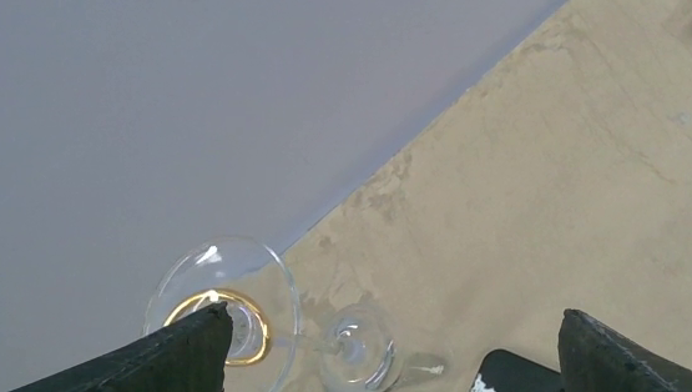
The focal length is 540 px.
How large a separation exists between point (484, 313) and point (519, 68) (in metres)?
0.257

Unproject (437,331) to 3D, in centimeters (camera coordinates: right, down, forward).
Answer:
(8.1, 12.0, 46.4)

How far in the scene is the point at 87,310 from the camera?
505 mm

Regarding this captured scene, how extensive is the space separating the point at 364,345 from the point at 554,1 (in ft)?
1.305

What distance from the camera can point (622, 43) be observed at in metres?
0.497

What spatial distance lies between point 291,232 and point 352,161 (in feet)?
0.324

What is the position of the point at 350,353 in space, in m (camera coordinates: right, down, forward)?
(0.006, 0.145, 0.490)

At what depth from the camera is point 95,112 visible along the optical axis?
1.282 feet

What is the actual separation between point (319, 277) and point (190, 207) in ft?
0.463

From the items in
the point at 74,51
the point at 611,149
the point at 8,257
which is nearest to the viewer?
the point at 74,51

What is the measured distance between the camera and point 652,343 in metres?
0.380

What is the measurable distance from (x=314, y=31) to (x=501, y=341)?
0.963 ft

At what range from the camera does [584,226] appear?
0.442m

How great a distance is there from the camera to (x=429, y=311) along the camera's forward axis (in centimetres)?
47.5

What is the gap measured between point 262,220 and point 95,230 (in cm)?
14.6

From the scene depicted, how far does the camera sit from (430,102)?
21.83 inches

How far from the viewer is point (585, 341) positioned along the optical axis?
0.384 feet

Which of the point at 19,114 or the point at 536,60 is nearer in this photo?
the point at 19,114

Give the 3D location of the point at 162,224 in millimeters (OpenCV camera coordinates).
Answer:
(-154, 25, 482)

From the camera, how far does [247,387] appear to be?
0.206 metres

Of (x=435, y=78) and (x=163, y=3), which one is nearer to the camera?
(x=163, y=3)

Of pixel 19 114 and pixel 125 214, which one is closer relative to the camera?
pixel 19 114

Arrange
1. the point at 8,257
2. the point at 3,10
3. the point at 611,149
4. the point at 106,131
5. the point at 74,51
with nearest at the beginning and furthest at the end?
the point at 3,10, the point at 74,51, the point at 106,131, the point at 8,257, the point at 611,149
